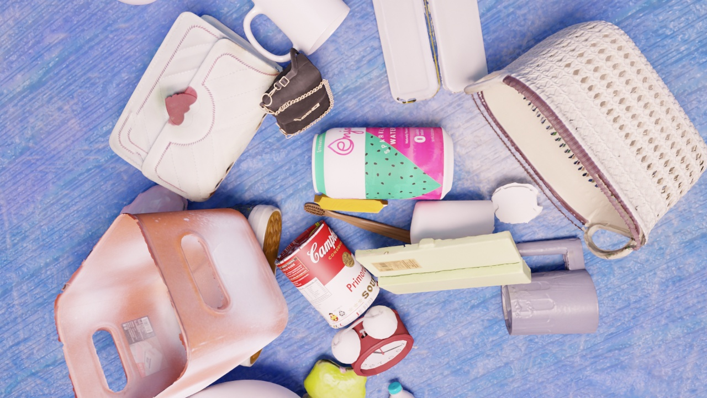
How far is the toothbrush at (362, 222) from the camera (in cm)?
68.8
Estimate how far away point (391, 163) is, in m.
0.583
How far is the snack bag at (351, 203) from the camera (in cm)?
67.6
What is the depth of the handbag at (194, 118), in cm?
62.2
